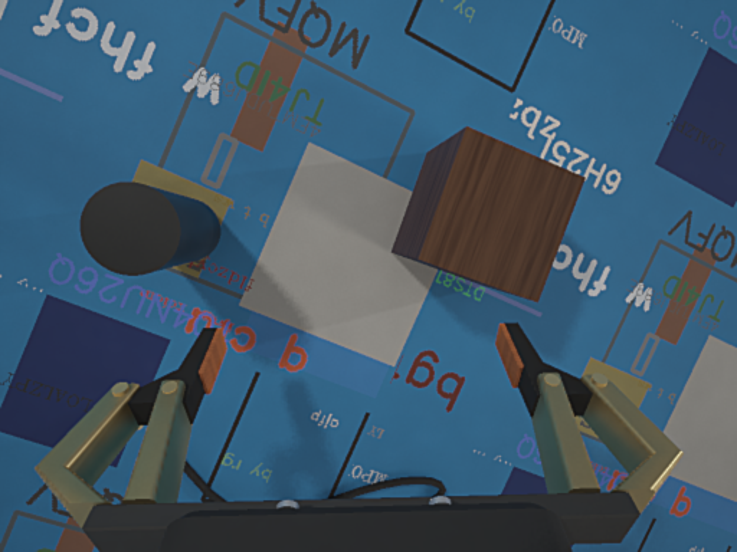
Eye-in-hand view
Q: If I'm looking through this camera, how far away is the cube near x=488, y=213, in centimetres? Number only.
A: 15.9
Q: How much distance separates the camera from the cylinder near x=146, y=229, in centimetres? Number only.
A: 13.1
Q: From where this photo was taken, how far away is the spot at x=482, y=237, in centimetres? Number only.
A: 16.0
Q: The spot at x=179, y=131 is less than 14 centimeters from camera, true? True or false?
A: False
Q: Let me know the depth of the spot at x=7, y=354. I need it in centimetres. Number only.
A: 18.8
